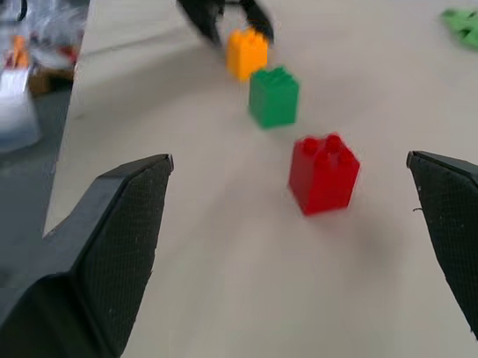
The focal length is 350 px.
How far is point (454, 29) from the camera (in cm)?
55.8
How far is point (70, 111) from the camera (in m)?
0.294
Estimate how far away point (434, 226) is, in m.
0.089
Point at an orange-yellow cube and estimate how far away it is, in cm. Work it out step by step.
Pixel: (247, 50)
Endpoints: (247, 30), (247, 80)
Span in pixels = 80 - 30 = 50 px
Actual span ≈ 5.0 cm
Distance from the camera = focal length · actual span / span in pixels = 350 · 5.0 / 50 = 35.0 cm
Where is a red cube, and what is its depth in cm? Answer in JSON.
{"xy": [325, 167], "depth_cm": 20.1}
